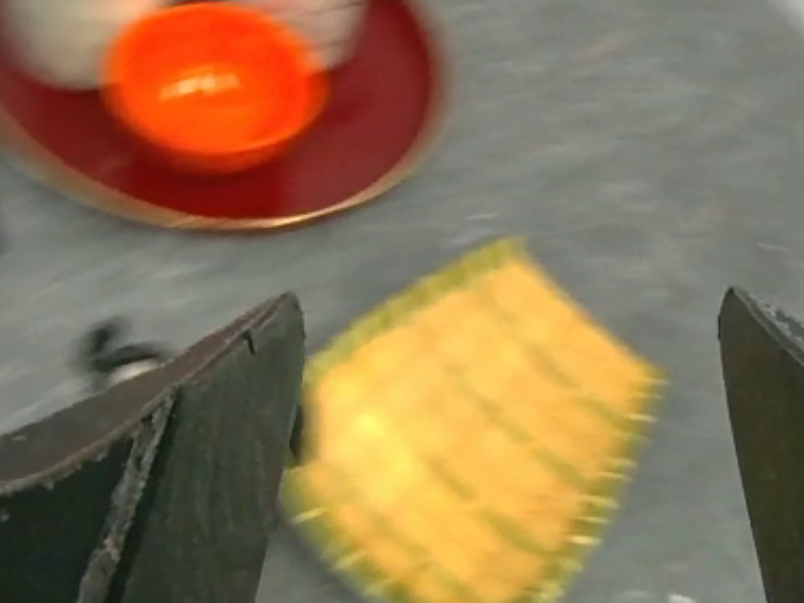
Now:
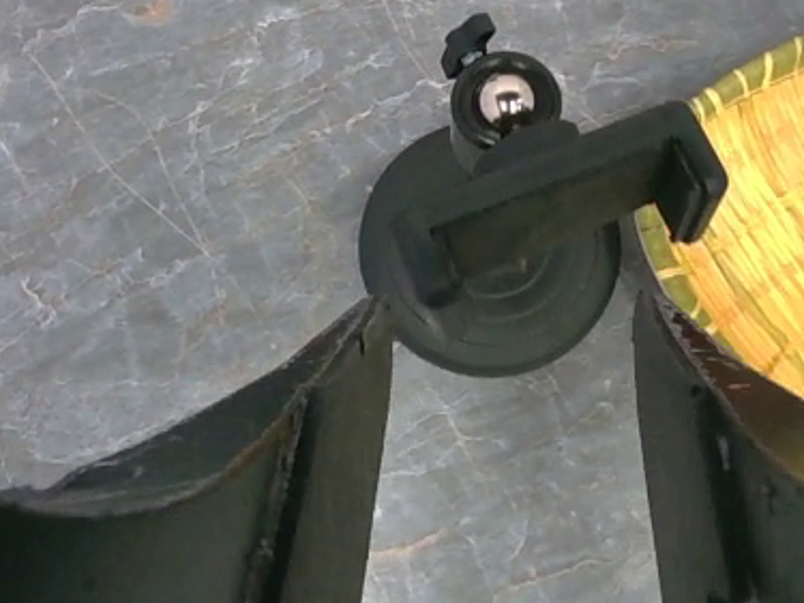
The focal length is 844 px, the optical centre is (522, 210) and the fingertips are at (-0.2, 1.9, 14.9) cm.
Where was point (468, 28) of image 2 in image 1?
[96, 333]
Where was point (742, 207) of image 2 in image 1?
[366, 446]
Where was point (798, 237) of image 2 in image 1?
[418, 461]
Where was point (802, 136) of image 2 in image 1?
[407, 377]
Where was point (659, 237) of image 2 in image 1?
[296, 485]
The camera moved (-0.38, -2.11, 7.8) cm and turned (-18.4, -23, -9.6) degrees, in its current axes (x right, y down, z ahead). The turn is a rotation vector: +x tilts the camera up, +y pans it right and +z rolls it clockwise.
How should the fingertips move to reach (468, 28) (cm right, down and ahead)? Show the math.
Match in image 1: (96, 333)
Lens distortion: small
Without the rotation = (96, 333) rotated by (18.4, 23, 9.6) degrees = (473, 19)
Parallax in y = 19 - 28 = -9 px, too small to triangulate
Depth by eye ≈ 21.2 cm
Right of the camera = (x - centre x) × depth / focal length = (468 - 522) × 21.2 / 844 = -1.4 cm
Down from the camera = (y - centre y) × depth / focal length = (28 - 210) × 21.2 / 844 = -4.6 cm
Offset = (right, down, depth) - fingertips = (-1.4, -4.6, 21.2) - (-0.2, 1.9, 14.9) = (-1.2, -6.5, 6.3) cm
Would the fingertips close on that exact spot? no
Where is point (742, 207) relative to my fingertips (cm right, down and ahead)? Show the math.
Match in image 1: (366, 446)
Lens distortion: small
Without the rotation = (366, 446) rotated by (18.4, 23, 9.6) degrees = (697, 167)
Parallax in x = 697 - 742 = -45 px
Pixels from centre = 697 - 522 = 175 px
Depth = (focal length × move right - pixels from centre × move ahead) / parallax = (844 × (-0.38) - 175 × 7.8) / (-45) = (-320.72 - 1365) / (-45) = -1685.72 / (-45) = 37.5 cm
Right of the camera = (x - centre x) × depth / focal length = (742 - 522) × 37.5 / 844 = 9.8 cm
Down from the camera = (y - centre y) × depth / focal length = (207 - 210) × 37.5 / 844 = -0.1 cm
Offset = (right, down, depth) - fingertips = (9.8, -0.1, 37.5) - (-0.2, 1.9, 14.9) = (10.0, -2.0, 22.6) cm
Would the fingertips close on that exact spot? no
